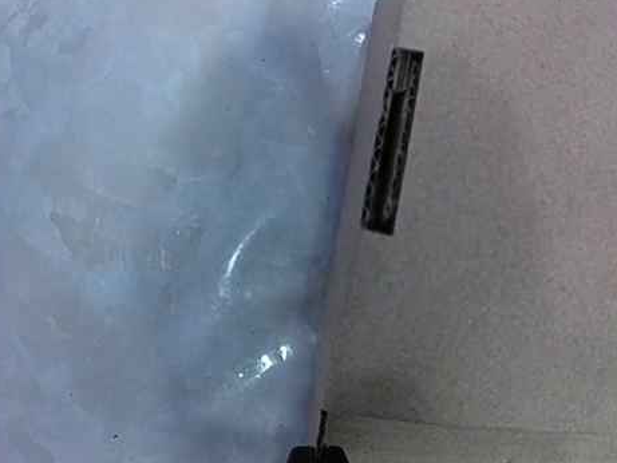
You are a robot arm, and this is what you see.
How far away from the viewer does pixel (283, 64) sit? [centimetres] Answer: 12.5 cm
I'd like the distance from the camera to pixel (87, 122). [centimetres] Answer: 12.3 cm
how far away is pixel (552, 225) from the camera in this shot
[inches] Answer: 3.0 in
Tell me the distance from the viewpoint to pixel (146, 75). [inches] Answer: 4.9 in
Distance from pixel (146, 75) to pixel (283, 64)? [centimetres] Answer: 3.9 cm
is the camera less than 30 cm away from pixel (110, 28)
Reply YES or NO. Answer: YES
